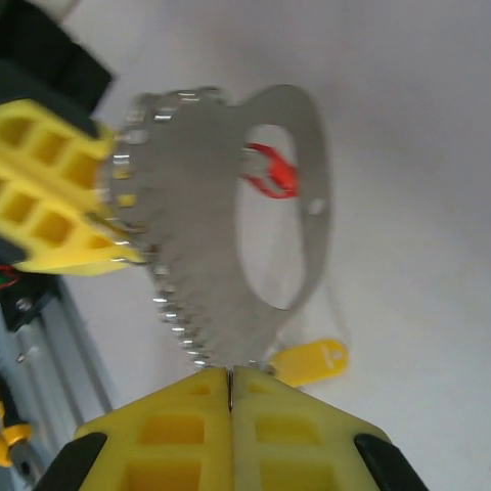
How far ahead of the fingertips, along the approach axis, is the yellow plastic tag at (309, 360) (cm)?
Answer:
Looks like 11.7 cm.
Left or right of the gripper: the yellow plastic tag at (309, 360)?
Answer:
I'd say right.
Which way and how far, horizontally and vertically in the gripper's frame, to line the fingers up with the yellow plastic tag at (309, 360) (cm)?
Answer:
Shift 4.8 cm to the right and 9.9 cm down.
